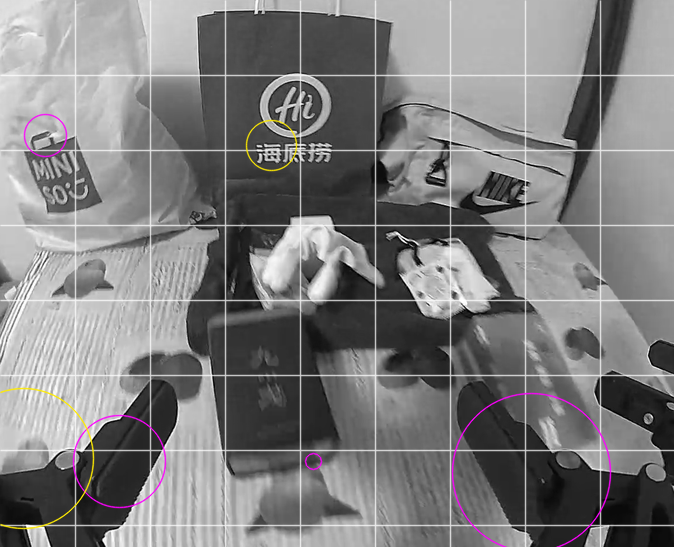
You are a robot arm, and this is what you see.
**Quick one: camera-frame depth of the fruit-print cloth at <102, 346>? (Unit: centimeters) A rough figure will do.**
30 cm from the camera.

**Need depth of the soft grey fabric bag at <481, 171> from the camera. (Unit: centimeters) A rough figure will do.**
About 47 cm.

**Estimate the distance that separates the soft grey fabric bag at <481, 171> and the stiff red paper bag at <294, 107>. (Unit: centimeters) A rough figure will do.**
Just about 27 cm.

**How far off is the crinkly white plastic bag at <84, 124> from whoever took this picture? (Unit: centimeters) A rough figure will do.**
I'd say 27 cm.

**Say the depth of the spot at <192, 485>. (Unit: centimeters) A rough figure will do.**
It's roughly 23 cm from the lens.

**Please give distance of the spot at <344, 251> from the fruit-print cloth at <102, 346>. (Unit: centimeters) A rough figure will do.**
Somewhere around 27 cm.

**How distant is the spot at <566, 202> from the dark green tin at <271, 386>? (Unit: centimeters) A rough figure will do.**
79 cm

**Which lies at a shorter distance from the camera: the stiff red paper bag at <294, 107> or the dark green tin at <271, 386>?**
The dark green tin, I think.

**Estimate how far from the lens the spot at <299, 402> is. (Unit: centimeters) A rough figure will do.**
The camera is 23 cm from the spot at <299, 402>.

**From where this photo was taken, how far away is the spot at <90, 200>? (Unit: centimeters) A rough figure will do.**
Its depth is about 32 cm.

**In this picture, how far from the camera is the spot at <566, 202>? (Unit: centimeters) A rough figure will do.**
It's 71 cm away.

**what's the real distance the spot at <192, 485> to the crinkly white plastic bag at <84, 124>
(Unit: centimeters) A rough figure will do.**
I get 35 cm.

